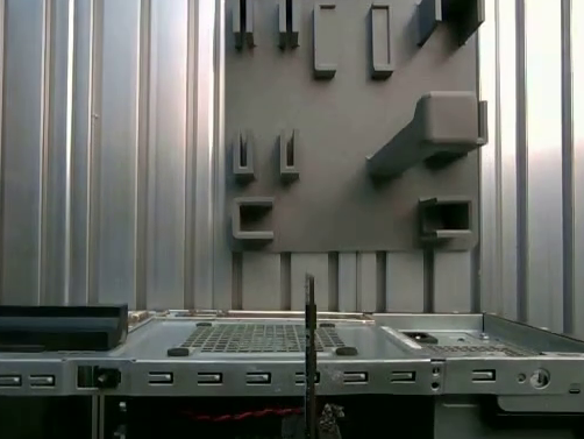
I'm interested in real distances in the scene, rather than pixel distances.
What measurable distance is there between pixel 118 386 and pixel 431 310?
0.26 meters

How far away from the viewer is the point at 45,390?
19.9 cm

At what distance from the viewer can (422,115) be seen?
0.809 feet

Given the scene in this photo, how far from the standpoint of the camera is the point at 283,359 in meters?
0.21

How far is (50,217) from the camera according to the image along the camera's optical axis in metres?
0.37

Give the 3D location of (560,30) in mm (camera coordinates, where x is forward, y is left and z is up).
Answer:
(403, -228, 160)

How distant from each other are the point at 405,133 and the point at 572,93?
0.716ft

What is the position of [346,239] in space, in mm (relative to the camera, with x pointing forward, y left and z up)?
(377, -44, -16)

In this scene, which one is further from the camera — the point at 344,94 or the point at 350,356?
the point at 344,94

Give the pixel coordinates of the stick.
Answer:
(311, 333)

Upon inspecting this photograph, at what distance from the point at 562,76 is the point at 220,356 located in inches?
14.63

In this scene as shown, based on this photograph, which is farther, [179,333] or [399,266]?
[399,266]

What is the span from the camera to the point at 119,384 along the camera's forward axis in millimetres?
201

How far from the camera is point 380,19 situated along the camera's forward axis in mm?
381

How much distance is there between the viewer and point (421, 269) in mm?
382

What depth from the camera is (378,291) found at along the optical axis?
0.38 m

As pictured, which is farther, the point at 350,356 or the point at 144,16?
the point at 144,16

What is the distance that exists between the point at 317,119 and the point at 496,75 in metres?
0.16
